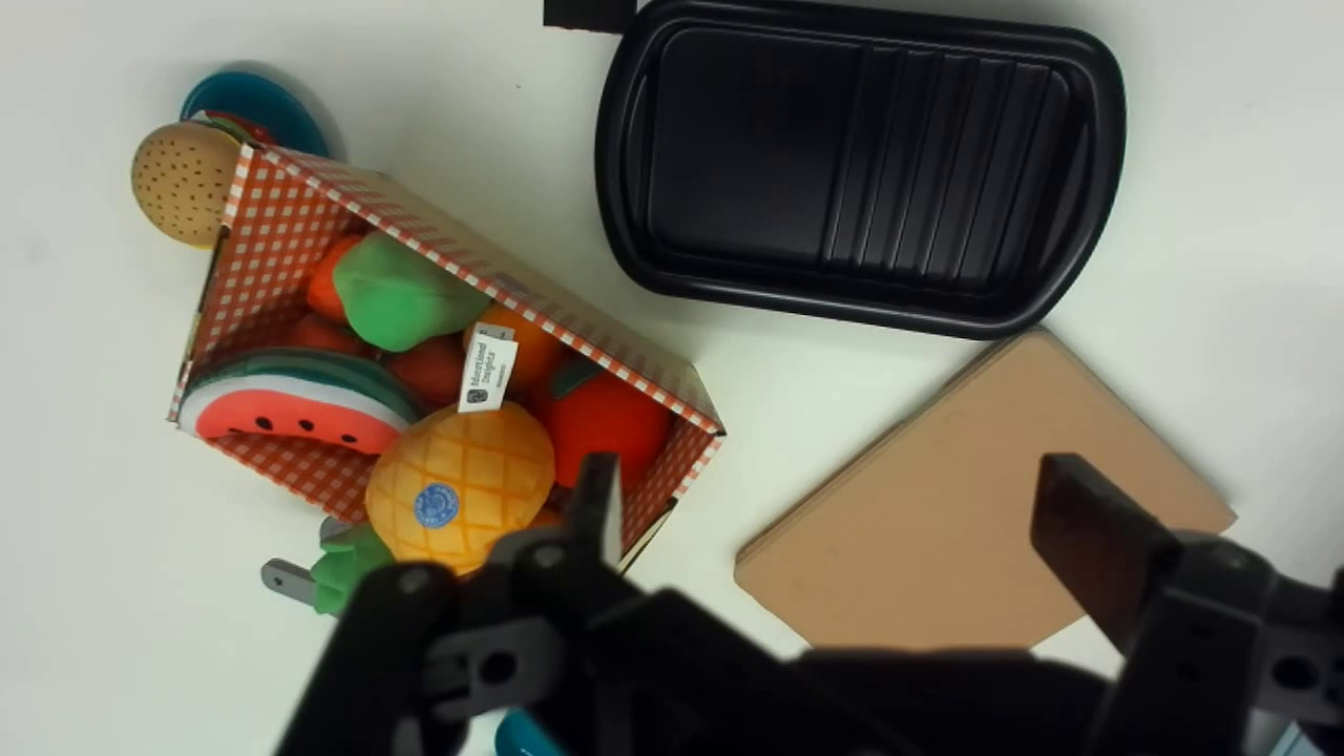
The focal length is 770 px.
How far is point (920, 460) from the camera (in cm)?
46.8
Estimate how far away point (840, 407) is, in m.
0.470
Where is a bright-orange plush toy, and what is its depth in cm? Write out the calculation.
Location: (594, 413)
Endpoints: (529, 394), (648, 467)
Size in pixels = sqrt((648 - 529)^2 + (467 - 394)^2) = 140 px
True size: about 7.6 cm
Depth = focal length * true size / size in pixels = 770 * 7.6 / 140 = 41.8 cm
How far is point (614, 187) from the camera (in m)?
0.411
